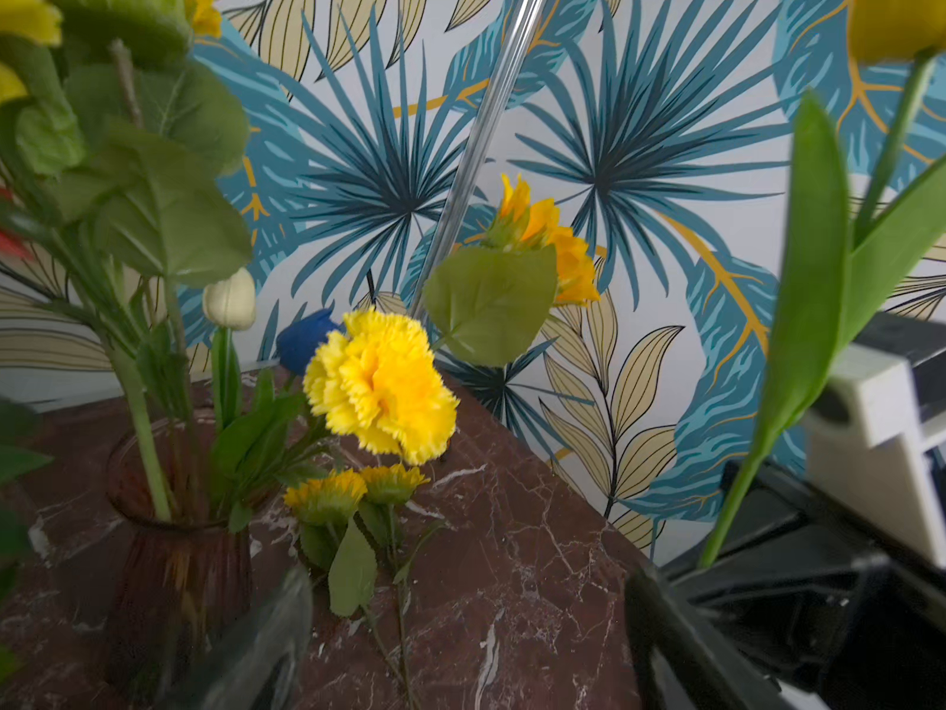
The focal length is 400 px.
To hide the vase, which half of the photo should you cover, the right or left?
A: left
B: right
A
Which way, right or left, should the vase be pushed, as seen from the camera, to bring it to the middle of the picture?
A: right
B: left
A
